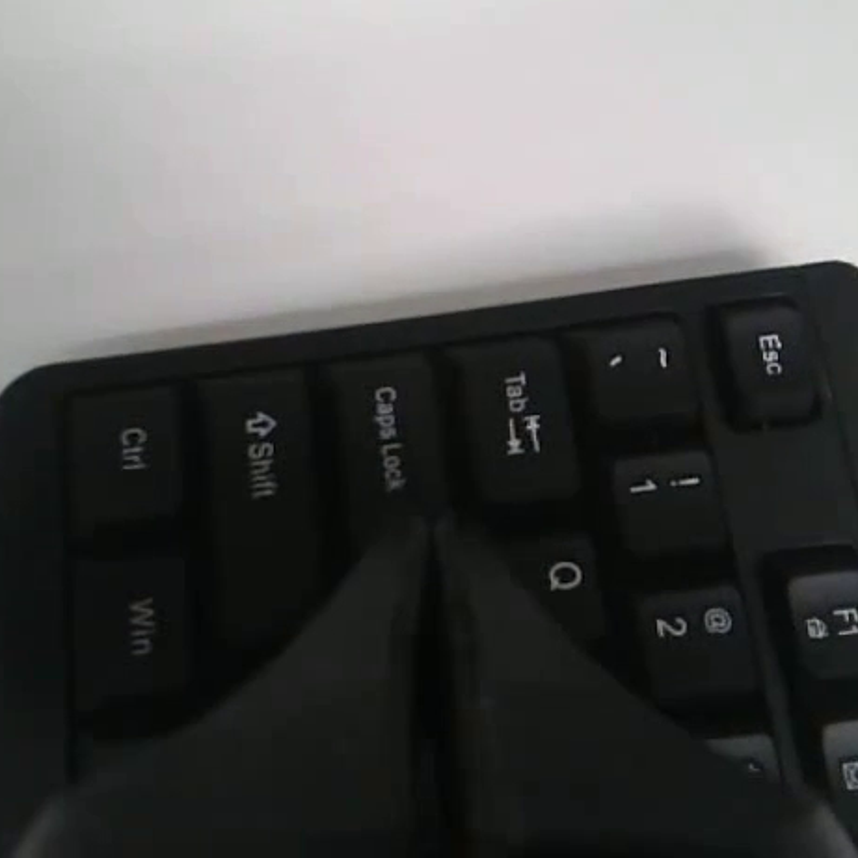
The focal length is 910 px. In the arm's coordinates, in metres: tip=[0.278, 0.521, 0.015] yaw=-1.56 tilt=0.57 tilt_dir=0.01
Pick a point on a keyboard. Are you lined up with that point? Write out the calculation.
Keyboard: pixel (663, 488)
Where the gripper would land: (424, 621)
Error right in the picture ≈ 0.034 m
Error up in the picture ≈ 0.021 m
Picture right, in the arm's axes = (cos(yaw), sin(yaw)) = (cos(-1.56), sin(-1.56)) = (0.011, -1.000)
Picture up, in the arm's axes = (-sin(yaw), cos(yaw)) = (1.000, 0.011)
Move = error right × picture right + error up × picture up = 0.034 × (0.011, -1.000) + 0.021 × (1.000, 0.011) = (0.021, -0.034) m
Target = tip + move = (0.278, 0.521) + (0.021, -0.034) = (0.299, 0.487) m
Distance to move = √(0.021² + (-0.034)²) = 0.040 m
Lined up (within 0.02 m)? 0.040 ≥ 0.02, so no
